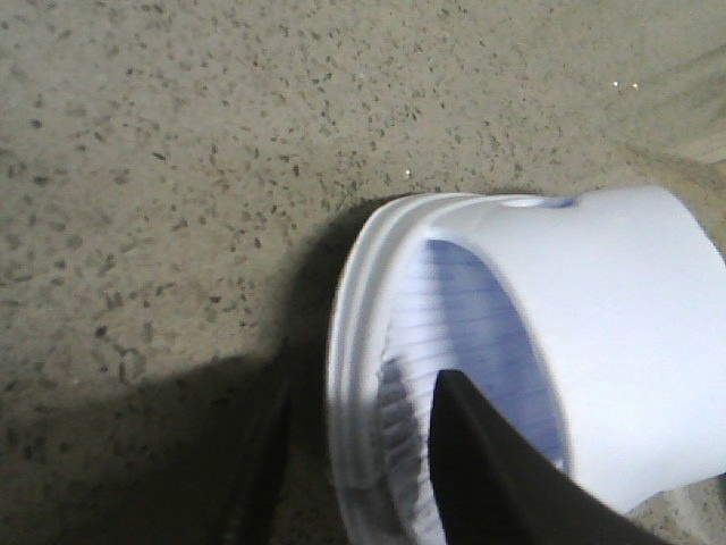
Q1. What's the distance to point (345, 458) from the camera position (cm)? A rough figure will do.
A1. 11 cm.

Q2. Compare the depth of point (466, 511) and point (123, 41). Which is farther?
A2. Point (123, 41).

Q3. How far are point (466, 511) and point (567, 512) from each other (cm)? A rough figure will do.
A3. 3 cm.

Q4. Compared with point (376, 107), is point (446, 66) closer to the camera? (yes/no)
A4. No.

